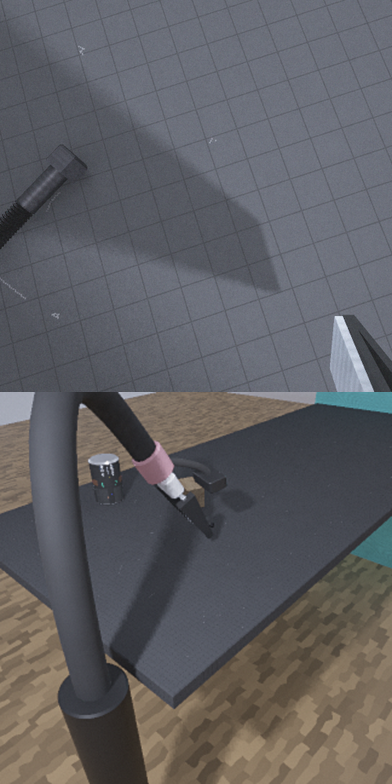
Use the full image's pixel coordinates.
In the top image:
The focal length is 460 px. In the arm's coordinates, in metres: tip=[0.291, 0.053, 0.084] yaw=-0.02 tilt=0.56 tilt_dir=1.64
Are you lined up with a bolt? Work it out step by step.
Bolt: pixel (27, 204)
Going straight down, the gripper lands at: (169, 333)
Gap right in the picture ≈ -0.037 m
Gap up in the picture ≈ 0.033 m
Picture right, in the arm's axes = (cos(yaw), sin(yaw)) = (cos(-0.02), sin(-0.02)) = (1.000, -0.020)
Picture up, in the arm's axes = (-sin(yaw), cos(yaw)) = (0.020, 1.000)
Move = gap right × picture right + gap up × picture up = -0.037 × (1.000, -0.020) + 0.033 × (0.020, 1.000) = (-0.036, 0.034) m
Goal = tip + move = (0.291, 0.053) + (-0.036, 0.034) = (0.255, 0.087) m
Distance to move = √((-0.036)² + 0.034²) = 0.050 m
Lined up (within 0.02 m)? 0.050 ≥ 0.02, so no
